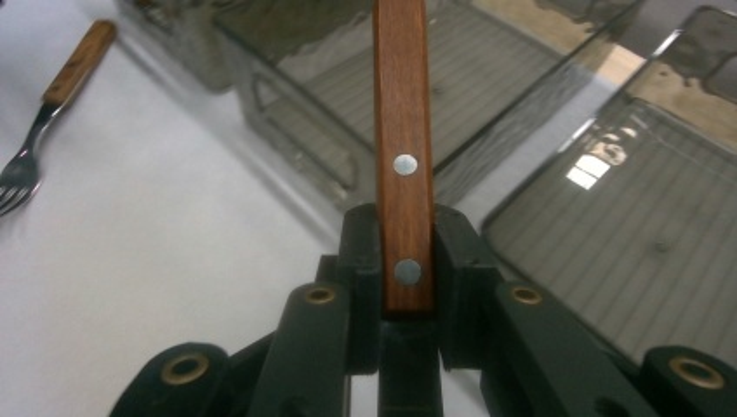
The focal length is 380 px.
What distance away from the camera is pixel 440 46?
1.072 feet

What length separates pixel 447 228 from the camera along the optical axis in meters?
0.086

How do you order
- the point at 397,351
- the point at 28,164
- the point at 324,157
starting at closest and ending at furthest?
the point at 397,351 → the point at 324,157 → the point at 28,164

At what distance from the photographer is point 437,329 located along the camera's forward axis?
82mm

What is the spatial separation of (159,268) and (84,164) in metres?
0.096

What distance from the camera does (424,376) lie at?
0.246 feet

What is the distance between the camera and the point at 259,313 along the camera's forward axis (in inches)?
7.80

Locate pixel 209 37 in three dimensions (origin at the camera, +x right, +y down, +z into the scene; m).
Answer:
(-0.103, -0.111, 0.243)

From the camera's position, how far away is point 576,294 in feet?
0.697

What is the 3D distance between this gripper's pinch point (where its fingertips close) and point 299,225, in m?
0.125

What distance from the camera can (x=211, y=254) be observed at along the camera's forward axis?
0.701ft

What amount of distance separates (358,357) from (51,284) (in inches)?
8.21

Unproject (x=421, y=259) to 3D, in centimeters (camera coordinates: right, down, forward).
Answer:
(1.2, 1.2, 8.5)

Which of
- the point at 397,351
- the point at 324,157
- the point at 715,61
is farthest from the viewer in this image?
the point at 715,61

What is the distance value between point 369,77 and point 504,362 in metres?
0.269

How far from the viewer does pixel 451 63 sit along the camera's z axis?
1.035 feet

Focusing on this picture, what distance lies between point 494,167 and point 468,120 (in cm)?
4.6

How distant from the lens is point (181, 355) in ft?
0.185

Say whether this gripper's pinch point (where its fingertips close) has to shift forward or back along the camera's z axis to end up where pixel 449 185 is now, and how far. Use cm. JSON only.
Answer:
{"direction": "forward", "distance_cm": 8.1}

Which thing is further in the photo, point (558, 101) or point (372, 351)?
point (558, 101)

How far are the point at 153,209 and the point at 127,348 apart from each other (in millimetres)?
81

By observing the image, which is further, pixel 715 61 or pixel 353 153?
pixel 715 61

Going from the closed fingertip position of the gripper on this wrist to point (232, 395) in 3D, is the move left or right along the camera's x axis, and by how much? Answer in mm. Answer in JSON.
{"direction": "left", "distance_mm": 29}

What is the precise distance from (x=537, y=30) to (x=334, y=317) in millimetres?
362

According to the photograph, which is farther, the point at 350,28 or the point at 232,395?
the point at 350,28

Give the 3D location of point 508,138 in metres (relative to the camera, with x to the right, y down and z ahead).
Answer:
(0.084, -0.042, 0.226)

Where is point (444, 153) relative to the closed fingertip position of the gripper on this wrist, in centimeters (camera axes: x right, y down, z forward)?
(4.4, -4.5, 15.1)
